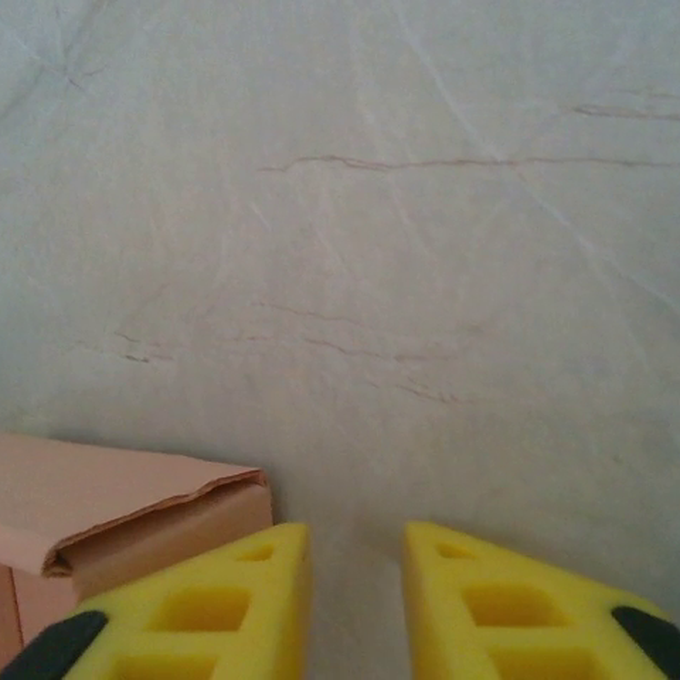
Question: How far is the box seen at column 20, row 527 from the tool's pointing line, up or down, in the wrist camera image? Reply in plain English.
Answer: Jog 1.0 cm up.

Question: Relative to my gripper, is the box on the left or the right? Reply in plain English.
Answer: Should be left.

